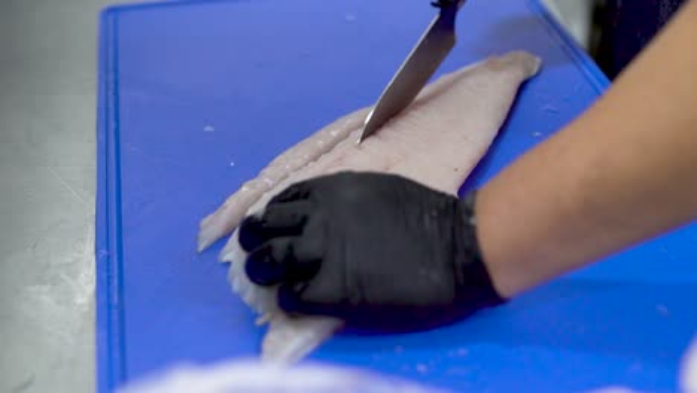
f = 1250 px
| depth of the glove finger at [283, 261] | 31.2 inches |
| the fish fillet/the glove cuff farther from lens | The fish fillet |
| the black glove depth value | 31.4 inches |
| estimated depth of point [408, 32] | 45.5 inches |
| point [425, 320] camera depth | 32.0 inches |
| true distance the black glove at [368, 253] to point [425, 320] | 2.3 inches |
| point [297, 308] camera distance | 31.6 inches |
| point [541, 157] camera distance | 30.7 inches |
